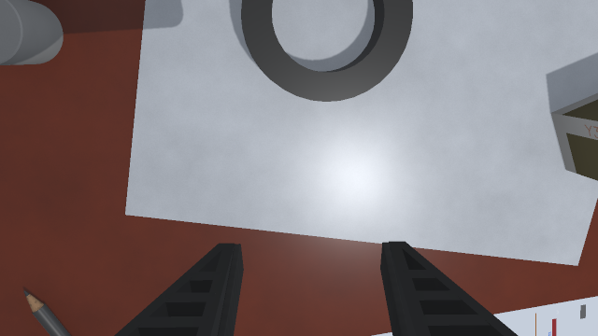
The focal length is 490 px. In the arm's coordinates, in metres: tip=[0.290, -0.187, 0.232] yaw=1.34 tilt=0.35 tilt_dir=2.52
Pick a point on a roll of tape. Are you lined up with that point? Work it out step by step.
Roll of tape: pixel (335, 82)
Where the gripper would land: (262, 125)
Offset right in the image: about 0.049 m
Offset up in the image: about 0.030 m
Image right, in the arm's axes = (cos(yaw), sin(yaw)) = (cos(1.34), sin(1.34)) = (0.229, 0.973)
Image up, in the arm's axes = (-sin(yaw), cos(yaw)) = (-0.973, 0.229)
Move = offset right * image right + offset up * image up = 0.049 * (0.229, 0.973) + 0.030 * (-0.973, 0.229) = (-0.018, 0.055) m
Goal = tip + move = (0.290, -0.187) + (-0.018, 0.055) = (0.272, -0.132) m
Length of the move = sqrt((-0.018)^2 + 0.055^2) = 0.058 m
Lined up (within 0.02 m)? 0.058 >= 0.02, so no
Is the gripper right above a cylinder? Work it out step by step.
Cylinder: pixel (28, 33)
Where the gripper would land: (262, 125)
Offset right in the image: about -0.133 m
Offset up in the image: about 0.063 m
Image right, in the arm's axes = (cos(yaw), sin(yaw)) = (cos(1.34), sin(1.34)) = (0.229, 0.973)
Image up, in the arm's axes = (-sin(yaw), cos(yaw)) = (-0.973, 0.229)
Move = offset right * image right + offset up * image up = -0.133 * (0.229, 0.973) + 0.063 * (-0.973, 0.229) = (-0.092, -0.115) m
Goal = tip + move = (0.290, -0.187) + (-0.092, -0.115) = (0.198, -0.302) m
Length of the move = sqrt((-0.092)^2 + (-0.115)^2) = 0.147 m
Lined up (within 0.02 m)? 0.147 >= 0.02, so no
